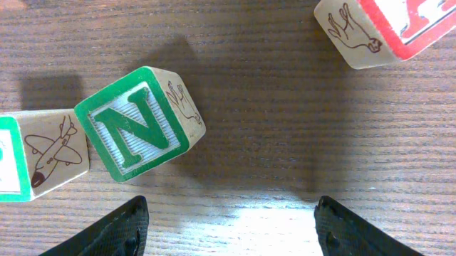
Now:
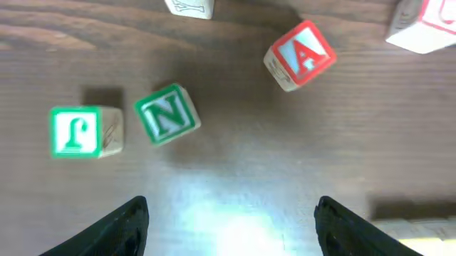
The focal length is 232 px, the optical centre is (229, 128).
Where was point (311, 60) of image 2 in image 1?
[437, 2]
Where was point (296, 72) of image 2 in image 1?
[400, 31]
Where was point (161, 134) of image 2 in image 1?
[128, 164]
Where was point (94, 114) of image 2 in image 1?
[8, 132]
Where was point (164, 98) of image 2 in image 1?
[127, 97]
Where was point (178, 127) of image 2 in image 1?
[158, 151]
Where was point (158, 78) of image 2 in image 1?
[131, 54]
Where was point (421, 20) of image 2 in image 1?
out of view
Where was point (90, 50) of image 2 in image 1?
[18, 9]
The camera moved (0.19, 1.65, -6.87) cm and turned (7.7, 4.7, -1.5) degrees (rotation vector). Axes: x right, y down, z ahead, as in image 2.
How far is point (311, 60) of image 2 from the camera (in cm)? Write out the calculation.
Same point in image 1: (437, 2)
Lens distortion: small
With the camera's turn undone = (437, 2) rotated by (-7.7, -4.7, 1.5) degrees = (397, 51)
Parallax in x = 397 − 311 = 86 px
Pixels from centre = 397 − 229 = 168 px
Depth = (focal length × move right − pixels from centre × move ahead) ÷ parallax = (232 × 0.19 − 168 × (-6.87)) ÷ 86 = (44.08 − (-1154.16)) ÷ 86 = 1198.24 ÷ 86 = 13.9 cm
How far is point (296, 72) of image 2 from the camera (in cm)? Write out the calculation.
Same point in image 1: (400, 31)
Lens distortion: small
With the camera's turn undone = (400, 31) rotated by (-7.7, -4.7, 1.5) degrees = (368, 74)
Parallax in x = 368 − 296 = 72 px
Pixels from centre = 368 − 229 = 139 px
Depth = (focal length × move right − pixels from centre × move ahead) ÷ parallax = (232 × 0.19 − 139 × (-6.87)) ÷ 72 = (44.08 − (-954.93)) ÷ 72 = 999.01 ÷ 72 = 13.9 cm
